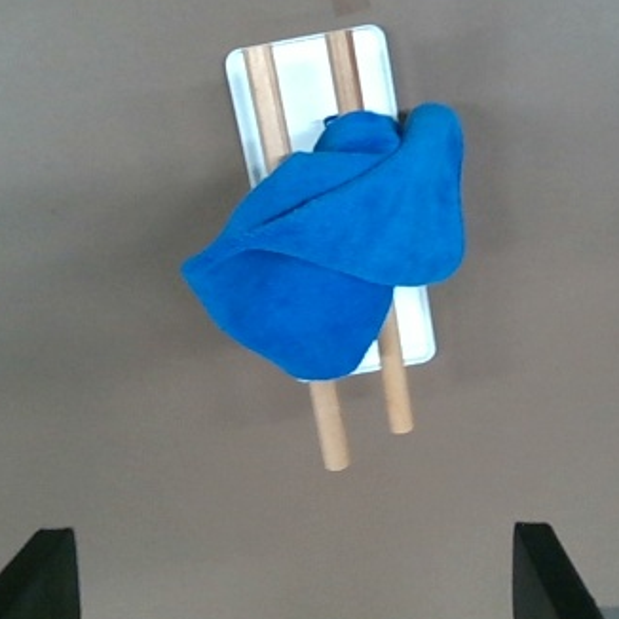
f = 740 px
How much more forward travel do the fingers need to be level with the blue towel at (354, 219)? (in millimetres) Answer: 183 millimetres in the pointing direction.
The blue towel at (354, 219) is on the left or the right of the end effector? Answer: Right, I think.
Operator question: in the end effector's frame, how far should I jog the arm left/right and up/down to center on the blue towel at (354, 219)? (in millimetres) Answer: You'd move 14 millimetres to the right and 66 millimetres up.
